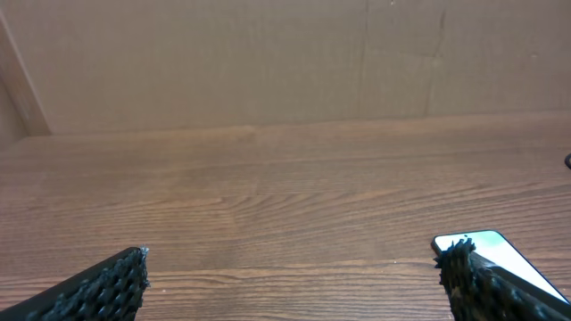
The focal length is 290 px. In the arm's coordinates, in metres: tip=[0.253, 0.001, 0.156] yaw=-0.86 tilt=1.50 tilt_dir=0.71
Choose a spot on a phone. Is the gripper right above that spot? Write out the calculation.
Phone: at (512, 261)
Spot straight below the gripper: below the picture
Gap right in the picture ≈ 0.215 m
Gap up in the picture ≈ 0.127 m
Picture right, in the arm's axes = (cos(yaw), sin(yaw)) = (cos(-0.86), sin(-0.86)) = (0.652, -0.758)
Picture up, in the arm's axes = (-sin(yaw), cos(yaw)) = (0.758, 0.652)
Move = gap right · picture right + gap up · picture up = 0.215 · (0.652, -0.758) + 0.127 · (0.758, 0.652) = (0.236, -0.080) m
Target = tip + move = (0.253, 0.001) + (0.236, -0.080) = (0.489, -0.079) m
Length of the move = √(0.236² + (-0.080)²) = 0.249 m
Lined up (within 0.02 m)? 0.249 ≥ 0.02, so no
